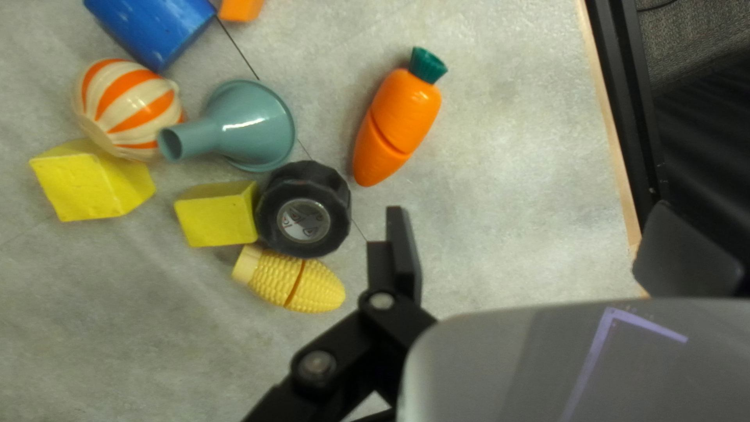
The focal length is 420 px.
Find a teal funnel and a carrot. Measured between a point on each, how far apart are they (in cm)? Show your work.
Teal funnel: pixel (243, 128), depth ≈ 22.0 cm
Carrot: pixel (404, 107), depth ≈ 21.2 cm
Offset in the image plane ≈ 8.4 cm
Depth offset = 22.0 - 21.2 = 0.8 cm
Total distance = √(offset in the image plane² + depth offset²) = √(8.4² + 0.8²) = 8.4 cm
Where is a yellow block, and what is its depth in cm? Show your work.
Location: (97, 185)
Edge pixels: (76, 139), (112, 216)
Size in pixels = √((112 - 76)² + (216 - 139)²) = 85 px
Physical size ≈ 4.7 cm
Distance from the camera = focal length · physical size / size in pixels = 420 · 4.7 / 85 = 23.2 cm
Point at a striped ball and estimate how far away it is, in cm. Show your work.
Location: (126, 101)
Edge pixels: (105, 150), (147, 69)
Size in pixels = √((147 - 105)² + (150 - 69)²) = 91 px
Physical size ≈ 4.4 cm
Distance from the camera = focal length · physical size / size in pixels = 420 · 4.4 / 91 = 20.3 cm
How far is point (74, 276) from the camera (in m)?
0.30
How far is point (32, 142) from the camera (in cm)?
24.8
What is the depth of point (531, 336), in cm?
7.6
